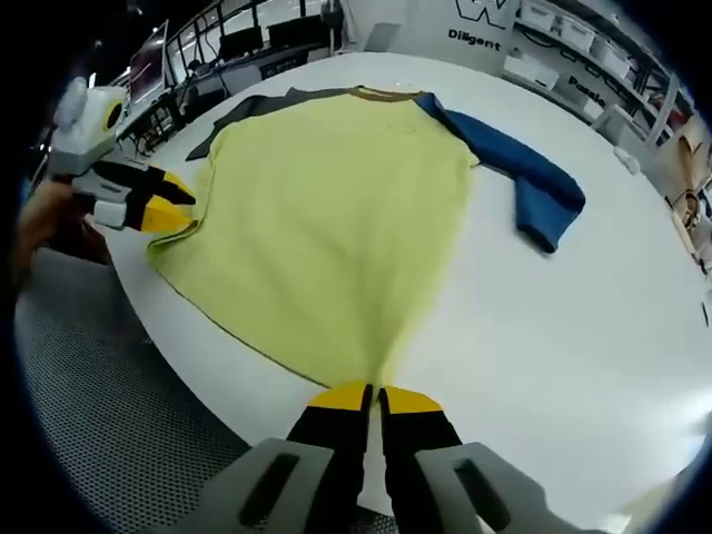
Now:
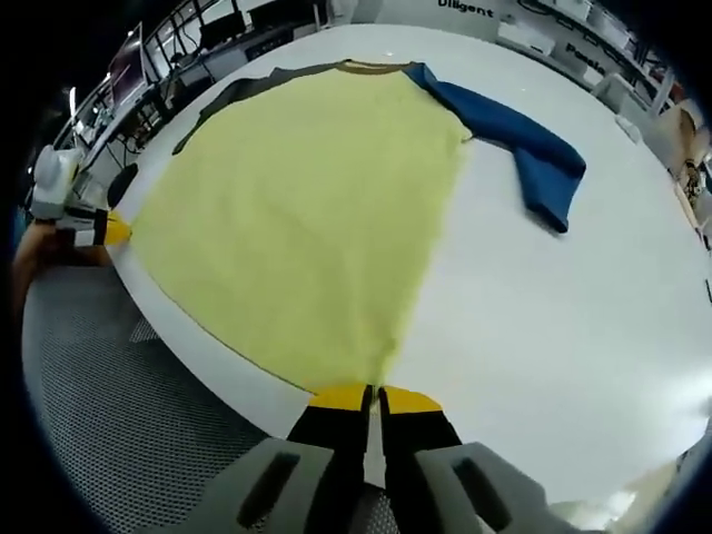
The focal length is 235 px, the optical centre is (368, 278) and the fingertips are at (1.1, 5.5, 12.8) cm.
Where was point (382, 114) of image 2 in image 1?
[393, 139]
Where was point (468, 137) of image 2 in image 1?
[475, 163]
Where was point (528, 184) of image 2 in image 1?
[528, 211]
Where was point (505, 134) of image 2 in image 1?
[510, 163]
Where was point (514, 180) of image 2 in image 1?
[515, 207]
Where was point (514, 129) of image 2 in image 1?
[518, 159]
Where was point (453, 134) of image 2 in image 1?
[462, 159]
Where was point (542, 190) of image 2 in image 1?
[540, 218]
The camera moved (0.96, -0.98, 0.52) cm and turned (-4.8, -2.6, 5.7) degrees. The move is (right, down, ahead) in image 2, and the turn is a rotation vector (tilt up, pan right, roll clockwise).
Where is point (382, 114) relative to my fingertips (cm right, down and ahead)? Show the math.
In image 1: (393, 139)
Lens distortion: too large to triangulate
Depth by eye ≈ 21.8 cm
Right of the camera ≈ 1.5 cm
Down from the camera ≈ -18.6 cm
Offset = (right, down, depth) - fingertips = (1.5, -18.6, 21.8) - (1.1, 5.5, 12.8) = (0.4, -24.1, 9.0) cm
If I closed now, would that point be between the fingertips? no
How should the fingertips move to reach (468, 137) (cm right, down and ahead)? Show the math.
In image 1: (475, 163)
Lens distortion: too large to triangulate
Depth by eye ≈ 20.2 cm
Right of the camera ≈ 10.7 cm
Down from the camera ≈ -15.1 cm
Offset = (right, down, depth) - fingertips = (10.7, -15.1, 20.2) - (1.1, 5.5, 12.8) = (9.6, -20.6, 7.4) cm
If I closed now, would that point be between the fingertips? no
